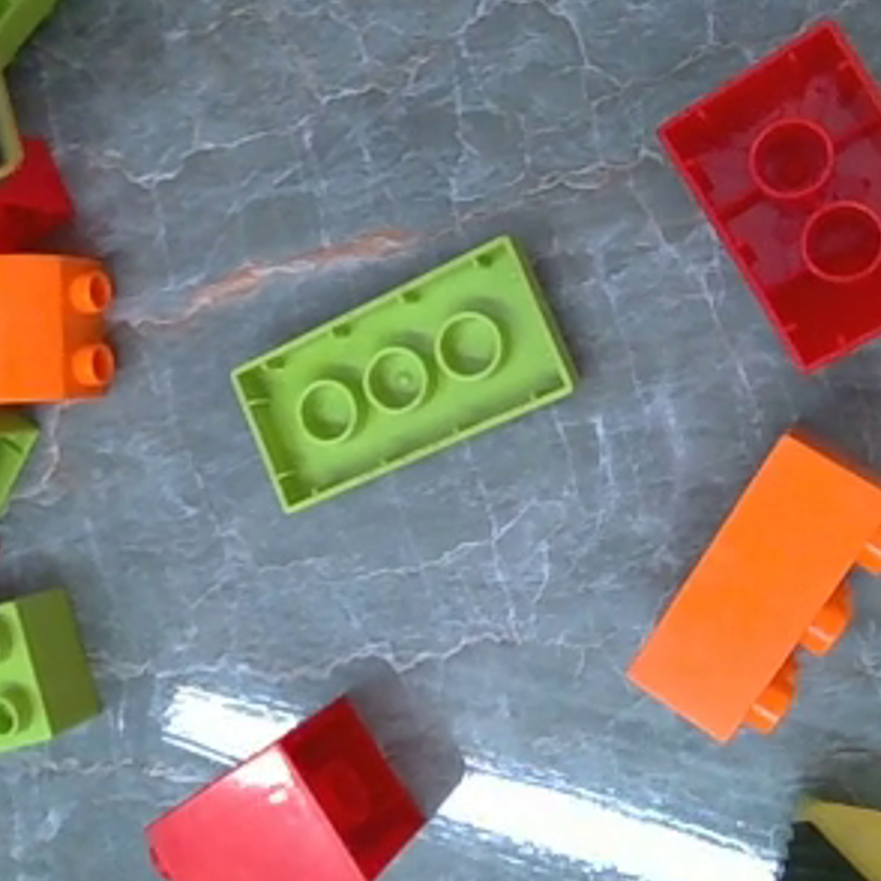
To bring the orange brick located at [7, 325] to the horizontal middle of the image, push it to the right.
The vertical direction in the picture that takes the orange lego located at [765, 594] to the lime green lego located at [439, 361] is up.
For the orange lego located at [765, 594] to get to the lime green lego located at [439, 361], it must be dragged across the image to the left.
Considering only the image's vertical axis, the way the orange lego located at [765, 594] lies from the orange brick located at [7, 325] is down.
